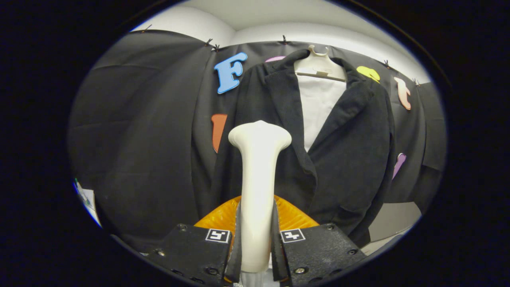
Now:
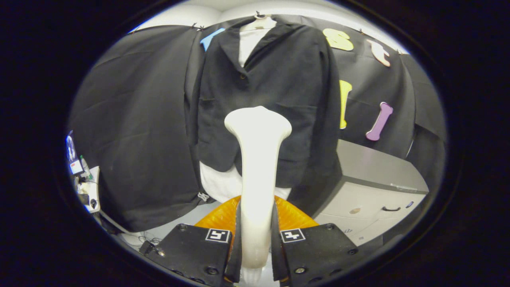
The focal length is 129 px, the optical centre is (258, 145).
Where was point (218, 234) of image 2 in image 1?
on the gripper
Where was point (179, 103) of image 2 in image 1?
[185, 144]
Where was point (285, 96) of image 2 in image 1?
[358, 196]
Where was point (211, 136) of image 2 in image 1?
hidden
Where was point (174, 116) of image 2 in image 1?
[179, 160]
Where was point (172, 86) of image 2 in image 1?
[179, 122]
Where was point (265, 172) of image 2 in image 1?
moved
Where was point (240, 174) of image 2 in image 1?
hidden
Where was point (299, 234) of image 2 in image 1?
on the gripper
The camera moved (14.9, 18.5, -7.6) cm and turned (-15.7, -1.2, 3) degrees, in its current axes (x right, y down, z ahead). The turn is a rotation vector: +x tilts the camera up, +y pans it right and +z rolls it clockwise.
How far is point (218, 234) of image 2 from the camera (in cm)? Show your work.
Match in image 1: it moves with the camera, so can't triangulate
Depth by eye ≈ 6.1 cm
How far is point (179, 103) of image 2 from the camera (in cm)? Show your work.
Match in image 1: (185, 144)
Lens distortion: too large to triangulate
Depth by eye ≈ 78.4 cm
